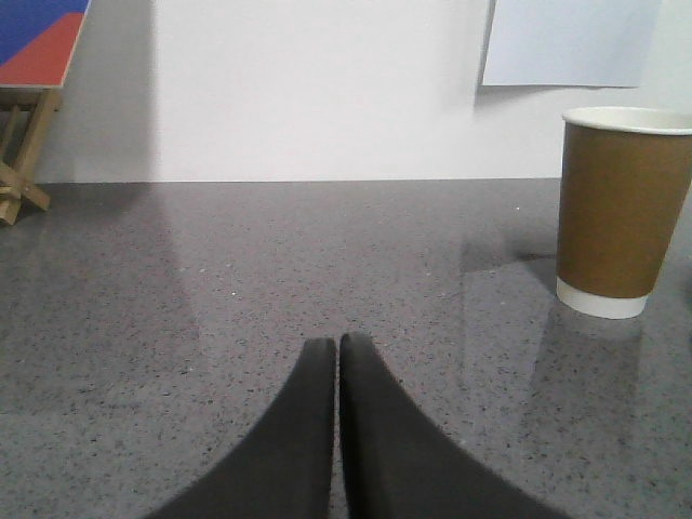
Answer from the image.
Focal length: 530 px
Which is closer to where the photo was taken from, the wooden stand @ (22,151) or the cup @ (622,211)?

The cup

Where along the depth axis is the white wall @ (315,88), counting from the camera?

Approximately 63.9 cm

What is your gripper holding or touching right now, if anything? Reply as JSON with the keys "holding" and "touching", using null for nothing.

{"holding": null, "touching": null}

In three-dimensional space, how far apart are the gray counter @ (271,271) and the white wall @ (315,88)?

Approximately 31.2 cm

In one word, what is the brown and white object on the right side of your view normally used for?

Drinking

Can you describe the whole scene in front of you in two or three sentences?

I'm looking across a speckled gray surface with a white wall behind it. A brown and white cup stands on the right, and part of a wooden stand with a red and blue panel is visible on the left. A pale sheet hangs on the wall at the upper right, and the dark tips of my gripper are at the bottom.

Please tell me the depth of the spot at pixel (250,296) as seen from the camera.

Approximately 36.8 cm

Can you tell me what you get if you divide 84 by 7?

84 divided by 7 is 12.

